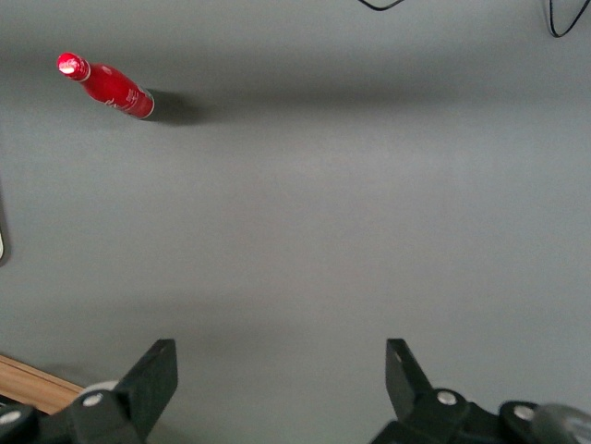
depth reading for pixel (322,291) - 62.3 centimetres
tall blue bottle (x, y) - Tall blue bottle not visible
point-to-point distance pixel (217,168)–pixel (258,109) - 11.4 centimetres
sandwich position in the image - Not found
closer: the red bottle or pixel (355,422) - The red bottle
